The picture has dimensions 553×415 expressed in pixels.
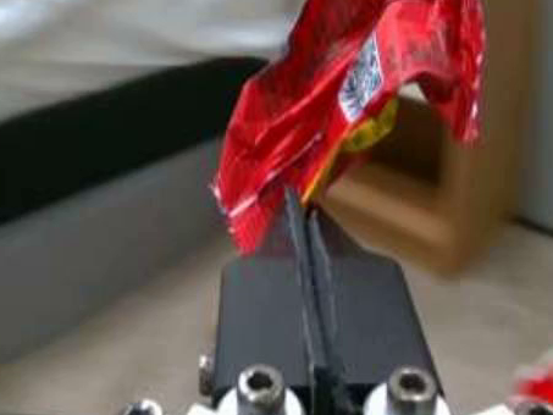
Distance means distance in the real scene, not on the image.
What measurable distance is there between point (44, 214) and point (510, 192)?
2.864 ft

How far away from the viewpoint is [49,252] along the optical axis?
962 millimetres

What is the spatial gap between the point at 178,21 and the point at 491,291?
678 millimetres

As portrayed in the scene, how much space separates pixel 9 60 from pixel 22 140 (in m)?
0.095

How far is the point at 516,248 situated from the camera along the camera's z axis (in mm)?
1231

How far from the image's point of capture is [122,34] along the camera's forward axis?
97.2cm

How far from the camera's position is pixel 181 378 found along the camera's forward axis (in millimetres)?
931

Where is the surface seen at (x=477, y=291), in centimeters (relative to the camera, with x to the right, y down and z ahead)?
(37.7, 12.0, 113.0)

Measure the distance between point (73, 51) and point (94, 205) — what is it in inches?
7.75

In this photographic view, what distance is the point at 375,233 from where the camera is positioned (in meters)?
1.269

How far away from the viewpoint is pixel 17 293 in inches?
37.00

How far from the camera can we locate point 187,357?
0.973m

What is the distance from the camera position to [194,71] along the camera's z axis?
1091mm

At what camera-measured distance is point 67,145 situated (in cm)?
94.7

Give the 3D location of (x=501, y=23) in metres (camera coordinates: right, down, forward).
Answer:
(0.371, -0.226, 1.018)

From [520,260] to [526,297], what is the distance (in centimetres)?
10.5

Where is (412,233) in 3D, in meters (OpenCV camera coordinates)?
(0.268, 0.042, 1.201)
